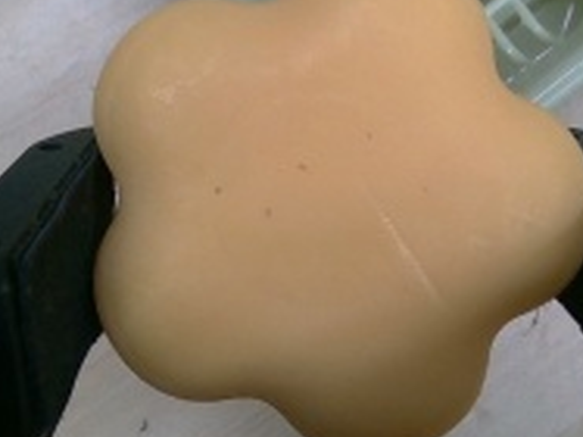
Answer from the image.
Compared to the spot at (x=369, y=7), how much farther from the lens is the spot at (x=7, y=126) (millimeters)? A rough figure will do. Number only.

100

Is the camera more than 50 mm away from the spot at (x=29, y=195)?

yes

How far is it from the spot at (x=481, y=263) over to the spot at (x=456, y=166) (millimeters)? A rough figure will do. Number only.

11

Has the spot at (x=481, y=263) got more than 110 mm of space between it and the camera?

no

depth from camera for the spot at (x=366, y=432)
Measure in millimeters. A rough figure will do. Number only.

81

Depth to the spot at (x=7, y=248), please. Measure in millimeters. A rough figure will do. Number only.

69

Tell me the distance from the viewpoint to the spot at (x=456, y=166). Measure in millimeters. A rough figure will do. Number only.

78

